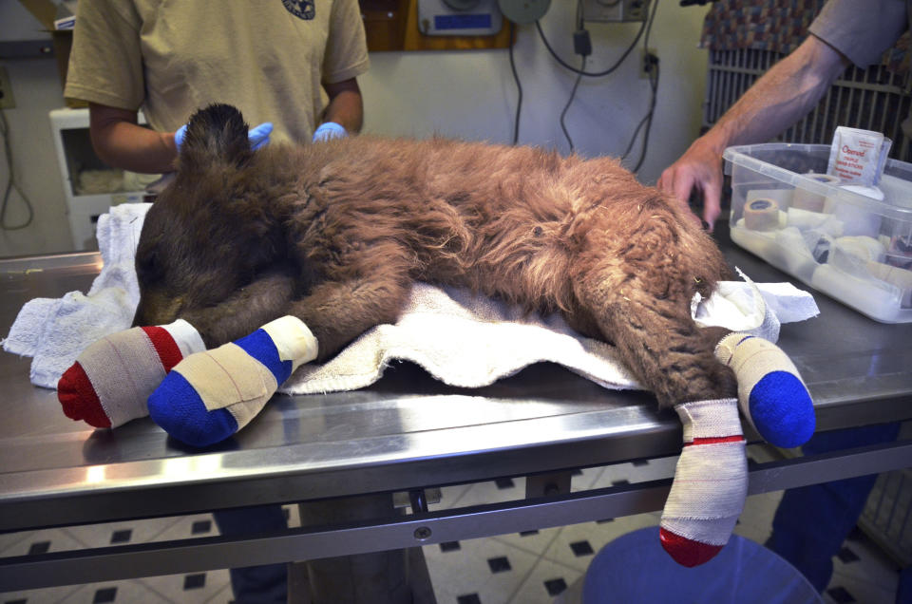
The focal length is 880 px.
the gauze wrap on leg seen at x=705, y=482 est. width	7.3 cm
real length of the gauze wrap on leg seen at x=705, y=482	17.0 cm
